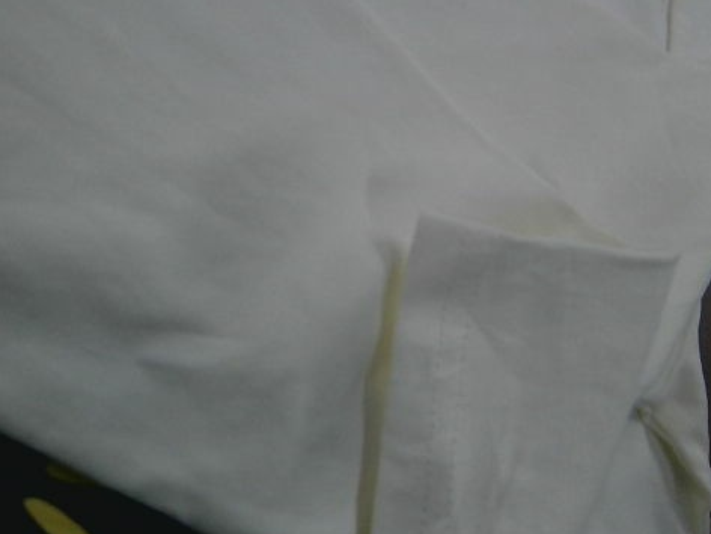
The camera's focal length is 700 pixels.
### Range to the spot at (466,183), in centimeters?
19.7 centimeters.

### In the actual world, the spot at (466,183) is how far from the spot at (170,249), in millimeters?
88 millimeters.

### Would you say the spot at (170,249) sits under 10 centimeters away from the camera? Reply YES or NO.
NO.

